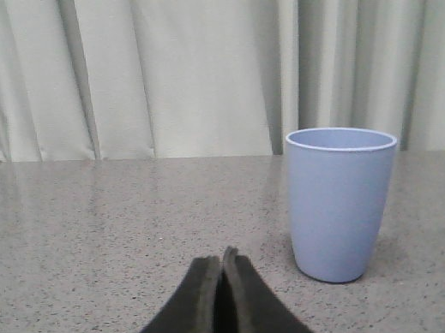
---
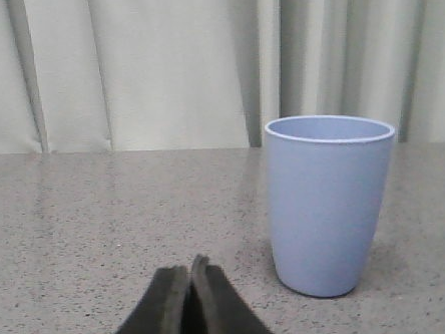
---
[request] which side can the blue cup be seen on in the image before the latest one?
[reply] Right.
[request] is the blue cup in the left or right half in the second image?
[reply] Right.
